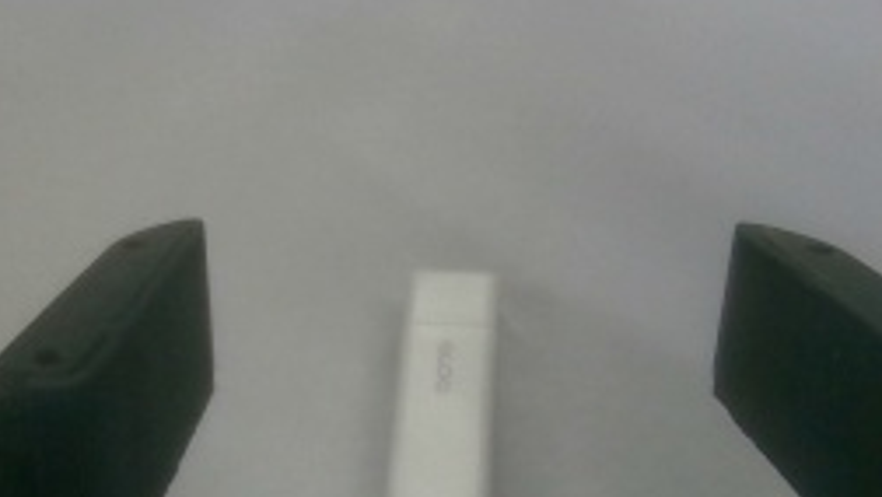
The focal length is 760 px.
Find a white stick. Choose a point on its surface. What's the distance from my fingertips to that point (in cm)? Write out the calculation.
Where the fingertips would meet: pixel (454, 258), depth: about 11.2 cm
White stick: pixel (442, 460), depth: about 14.1 cm
Forward = object depth - fingertip depth = 14.1 - 11.2 = 2.9 cm
Right of the fingertips: about 0.0 cm
Down from the fingertips: about 3.9 cm
Straight-line distance = sqrt(forward^2 + right^2 + down^2) = sqrt(2.9^2 + 0.0^2 + 3.9^2) = 4.9 cm
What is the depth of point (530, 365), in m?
0.169
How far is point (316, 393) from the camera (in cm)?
17.2
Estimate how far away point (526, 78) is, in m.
0.202
